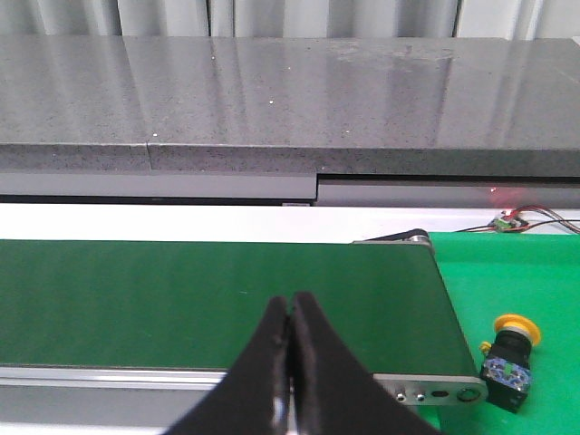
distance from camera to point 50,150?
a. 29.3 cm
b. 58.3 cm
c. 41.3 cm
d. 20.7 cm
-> b
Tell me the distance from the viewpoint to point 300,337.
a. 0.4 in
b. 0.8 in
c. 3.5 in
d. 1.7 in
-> c
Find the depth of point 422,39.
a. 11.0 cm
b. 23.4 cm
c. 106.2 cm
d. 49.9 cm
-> c
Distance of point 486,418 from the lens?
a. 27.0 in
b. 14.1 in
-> b
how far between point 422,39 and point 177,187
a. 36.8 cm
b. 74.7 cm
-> b
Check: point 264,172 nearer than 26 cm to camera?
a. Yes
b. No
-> b
